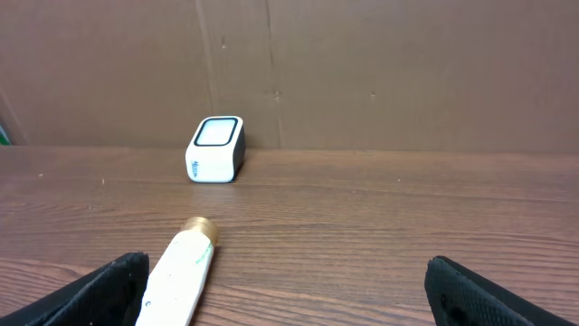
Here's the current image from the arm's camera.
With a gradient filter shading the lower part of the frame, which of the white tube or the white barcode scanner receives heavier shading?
the white tube

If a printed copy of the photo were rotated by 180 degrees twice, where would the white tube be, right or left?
left

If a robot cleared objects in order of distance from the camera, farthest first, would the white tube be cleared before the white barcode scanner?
no

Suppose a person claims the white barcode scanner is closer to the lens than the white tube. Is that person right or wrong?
wrong

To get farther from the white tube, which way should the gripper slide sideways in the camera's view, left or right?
right

